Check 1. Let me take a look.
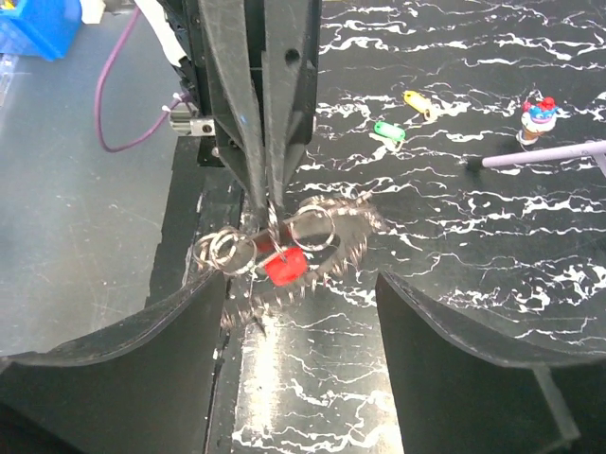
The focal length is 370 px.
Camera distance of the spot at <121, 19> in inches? 28.9
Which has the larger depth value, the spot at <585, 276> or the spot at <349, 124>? spot at <349, 124>
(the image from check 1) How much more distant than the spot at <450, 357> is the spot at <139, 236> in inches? 19.6
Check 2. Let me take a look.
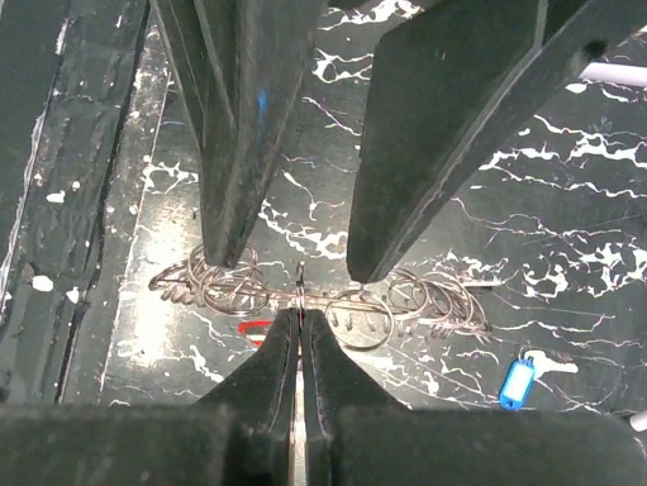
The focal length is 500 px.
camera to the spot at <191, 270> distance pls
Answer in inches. 17.1
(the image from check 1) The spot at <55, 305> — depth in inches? 21.9
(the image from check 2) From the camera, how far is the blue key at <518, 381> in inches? 17.8
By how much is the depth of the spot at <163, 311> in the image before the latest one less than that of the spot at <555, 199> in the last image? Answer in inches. 14.5
